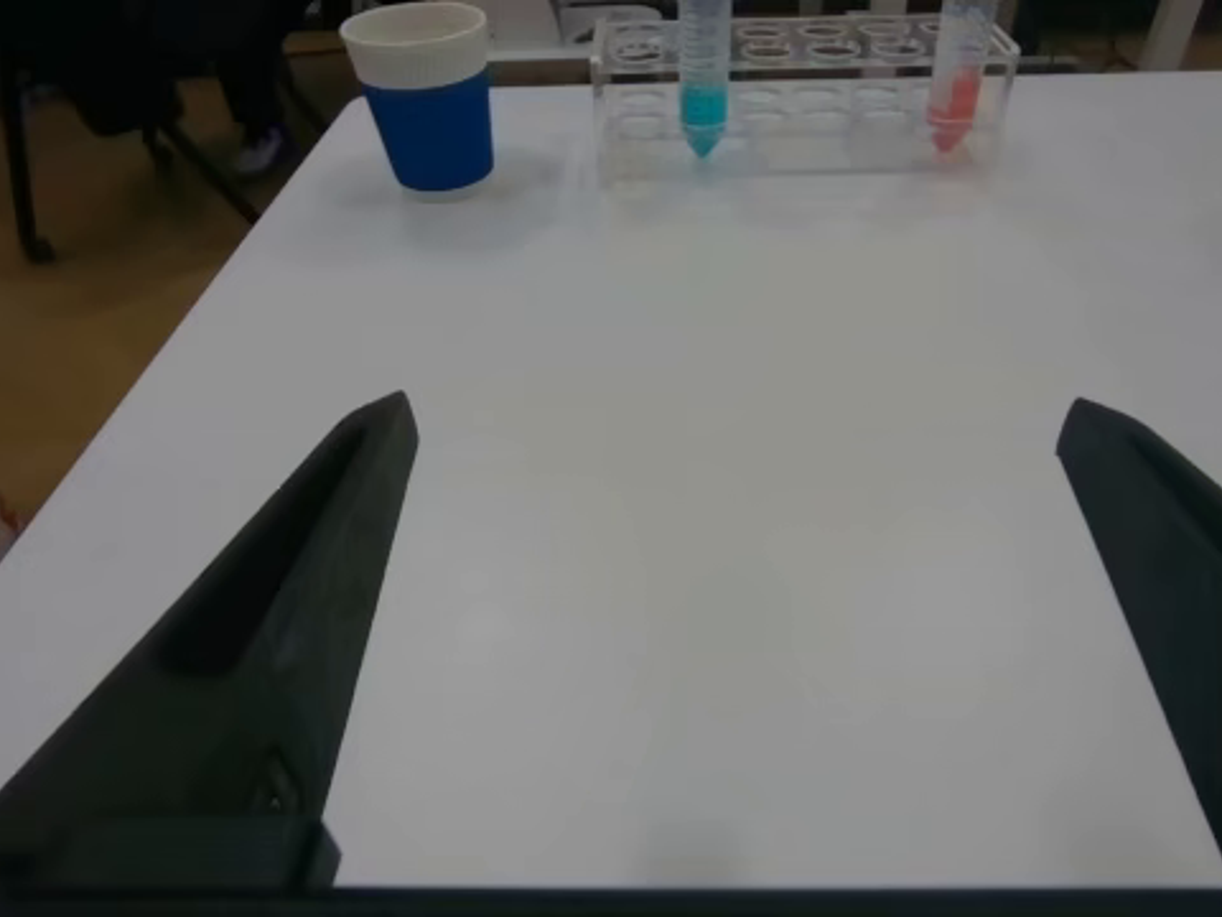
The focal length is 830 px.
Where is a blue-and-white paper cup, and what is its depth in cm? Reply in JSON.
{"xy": [418, 113], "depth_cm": 44.4}
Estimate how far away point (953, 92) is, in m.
0.47
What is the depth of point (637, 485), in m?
0.31
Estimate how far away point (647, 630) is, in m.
0.27
